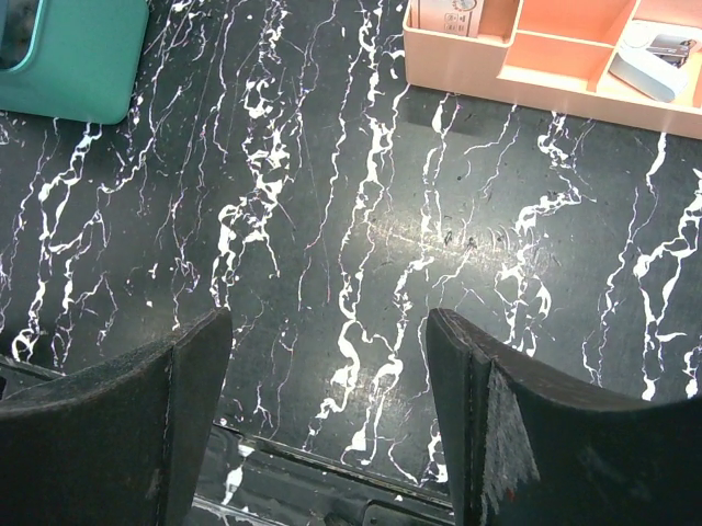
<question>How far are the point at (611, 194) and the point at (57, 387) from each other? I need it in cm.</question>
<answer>About 42.9 cm apart.</answer>
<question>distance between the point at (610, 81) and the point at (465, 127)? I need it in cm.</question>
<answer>Best guess: 12.4 cm.</answer>
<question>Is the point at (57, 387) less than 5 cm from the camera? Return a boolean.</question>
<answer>False</answer>
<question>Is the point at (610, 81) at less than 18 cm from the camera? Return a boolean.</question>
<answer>False</answer>
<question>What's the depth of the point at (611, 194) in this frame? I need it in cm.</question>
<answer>The camera is 38.4 cm from the point at (611, 194).</answer>
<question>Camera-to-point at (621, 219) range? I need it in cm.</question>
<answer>Its depth is about 38.2 cm.</answer>
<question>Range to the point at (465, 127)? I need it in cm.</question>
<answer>40.8 cm from the camera.</answer>
